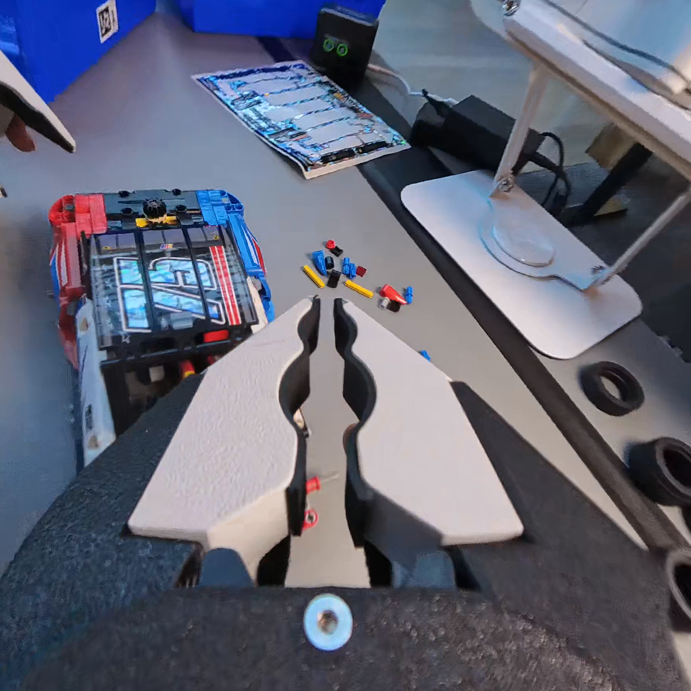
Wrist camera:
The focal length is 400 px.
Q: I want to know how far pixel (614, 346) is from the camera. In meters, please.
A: Approx. 0.368 m.
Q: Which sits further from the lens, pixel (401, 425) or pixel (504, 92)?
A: Pixel (504, 92).
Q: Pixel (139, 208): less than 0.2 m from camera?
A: No.
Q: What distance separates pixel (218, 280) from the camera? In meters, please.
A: Approx. 0.207 m.
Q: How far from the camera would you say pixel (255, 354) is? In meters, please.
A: Approx. 0.102 m.
